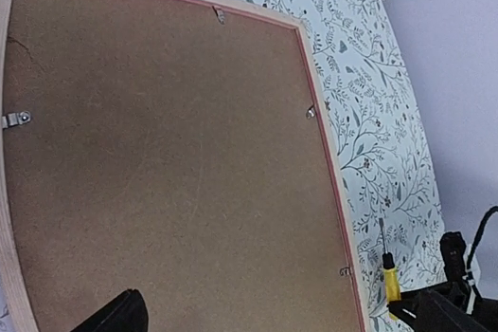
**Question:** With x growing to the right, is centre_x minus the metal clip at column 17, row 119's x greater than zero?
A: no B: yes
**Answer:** B: yes

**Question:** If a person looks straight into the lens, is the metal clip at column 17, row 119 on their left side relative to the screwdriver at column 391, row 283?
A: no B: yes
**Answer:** A: no

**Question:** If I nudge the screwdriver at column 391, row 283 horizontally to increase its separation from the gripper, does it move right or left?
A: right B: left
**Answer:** A: right

